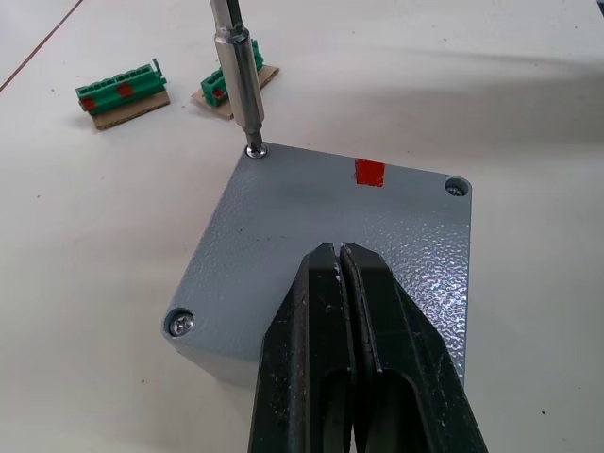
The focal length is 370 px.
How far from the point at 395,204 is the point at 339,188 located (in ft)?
0.059

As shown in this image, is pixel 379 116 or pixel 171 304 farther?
pixel 379 116

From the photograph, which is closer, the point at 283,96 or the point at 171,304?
the point at 171,304

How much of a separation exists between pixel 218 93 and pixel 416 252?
0.512ft

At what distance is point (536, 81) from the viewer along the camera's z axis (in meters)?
0.232

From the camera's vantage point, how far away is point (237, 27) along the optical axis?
0.092m

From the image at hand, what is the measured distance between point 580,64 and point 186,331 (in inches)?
11.43

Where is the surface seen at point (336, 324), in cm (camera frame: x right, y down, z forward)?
(0.6, 1.7, 6.5)

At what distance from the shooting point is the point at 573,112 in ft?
0.712

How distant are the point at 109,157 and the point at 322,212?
0.145 metres

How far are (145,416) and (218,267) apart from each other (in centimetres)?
7.3

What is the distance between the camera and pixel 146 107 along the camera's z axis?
0.215m

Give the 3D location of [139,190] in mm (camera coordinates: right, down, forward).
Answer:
(-83, -18, 187)

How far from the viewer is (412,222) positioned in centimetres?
11.1

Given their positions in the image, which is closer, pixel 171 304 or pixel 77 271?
pixel 171 304

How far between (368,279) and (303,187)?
4.7 cm

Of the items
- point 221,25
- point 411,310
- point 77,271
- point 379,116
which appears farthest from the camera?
point 379,116

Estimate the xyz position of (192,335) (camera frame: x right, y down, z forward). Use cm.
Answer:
(-2.7, 2.7, 9.2)

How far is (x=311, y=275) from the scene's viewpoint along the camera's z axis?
0.080 metres

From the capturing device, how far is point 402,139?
0.204m

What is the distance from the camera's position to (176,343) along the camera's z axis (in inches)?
3.62

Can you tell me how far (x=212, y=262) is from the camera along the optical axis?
102 millimetres

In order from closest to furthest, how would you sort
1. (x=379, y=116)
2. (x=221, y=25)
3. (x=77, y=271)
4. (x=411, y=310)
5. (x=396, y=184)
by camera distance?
(x=411, y=310) → (x=221, y=25) → (x=396, y=184) → (x=77, y=271) → (x=379, y=116)
